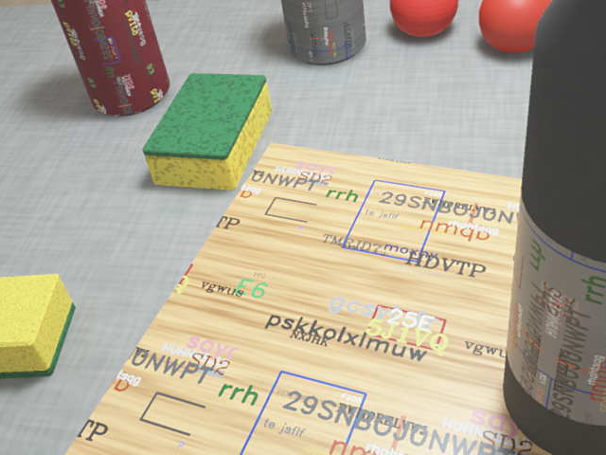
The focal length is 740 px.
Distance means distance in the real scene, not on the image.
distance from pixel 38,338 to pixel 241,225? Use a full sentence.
From pixel 38,338 to pixel 241,225 it is 172 mm.

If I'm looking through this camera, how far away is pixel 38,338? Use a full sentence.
The estimated depth of pixel 38,338 from the camera is 471 mm.

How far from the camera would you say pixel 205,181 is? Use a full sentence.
Pixel 205,181 lies at roughly 599 mm from the camera.

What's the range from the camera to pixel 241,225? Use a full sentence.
From the lens, pixel 241,225 is about 569 mm away.

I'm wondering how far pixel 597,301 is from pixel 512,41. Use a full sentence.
From pixel 512,41 to pixel 597,301 it is 407 mm.

